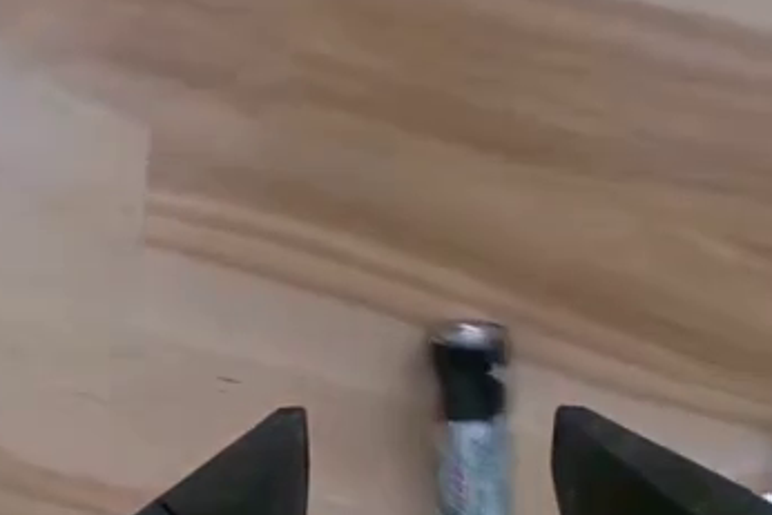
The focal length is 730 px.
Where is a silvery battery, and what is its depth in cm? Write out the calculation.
Pixel: (465, 344)
Opposite edges: (439, 457), (511, 454)
Apparent size = √((511 − 439)² + (457 − 454)²) = 72 px
Actual size ≈ 1.3 cm
Distance = focal length × actual size / apparent size = 730 × 1.3 / 72 = 13.2 cm
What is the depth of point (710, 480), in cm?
7.9
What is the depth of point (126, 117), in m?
0.126
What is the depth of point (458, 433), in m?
0.128
